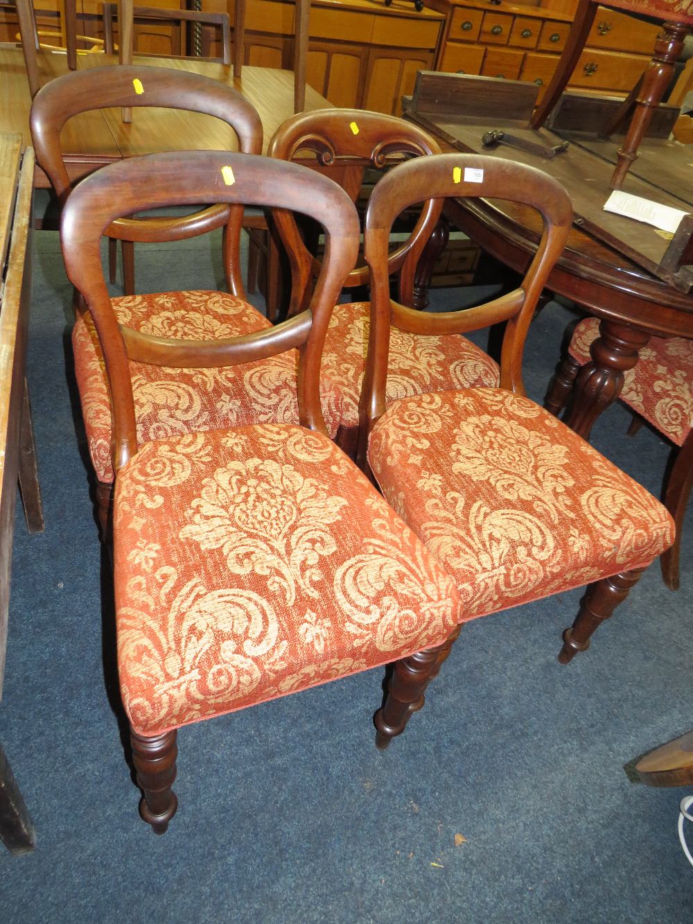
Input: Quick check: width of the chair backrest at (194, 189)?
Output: roughly 40.5 cm
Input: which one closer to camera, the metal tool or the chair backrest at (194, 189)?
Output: the chair backrest
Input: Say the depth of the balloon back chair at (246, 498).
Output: roughly 110.2 cm
